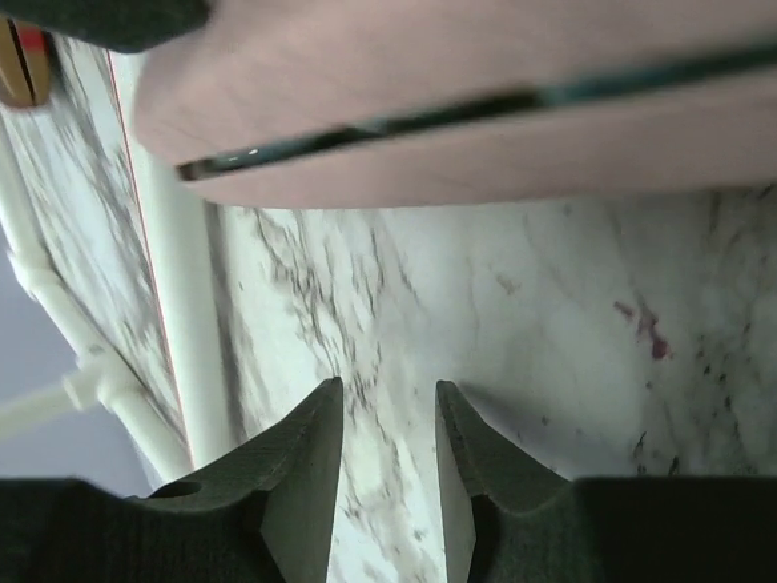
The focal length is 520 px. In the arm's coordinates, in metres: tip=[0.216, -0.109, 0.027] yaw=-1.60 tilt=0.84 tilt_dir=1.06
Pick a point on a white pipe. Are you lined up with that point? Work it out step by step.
White pipe: pixel (173, 212)
Spot straight below the gripper: (428, 368)
Offset right in the picture ~ -0.115 m
Offset up in the picture ~ 0.030 m
Picture right, in the arm's axes = (cos(yaw), sin(yaw)) = (cos(-1.60), sin(-1.60)) = (-0.029, -1.000)
Picture up, in the arm's axes = (-sin(yaw), cos(yaw)) = (1.000, -0.029)
Move = offset right * picture right + offset up * picture up = -0.115 * (-0.029, -1.000) + 0.030 * (1.000, -0.029) = (0.033, 0.114) m
Target = tip + move = (0.216, -0.109) + (0.033, 0.114) = (0.249, 0.005) m
Length of the move = sqrt(0.033**2 + 0.114**2) = 0.119 m
Lined up (within 0.02 m)? 0.119 >= 0.02, so no
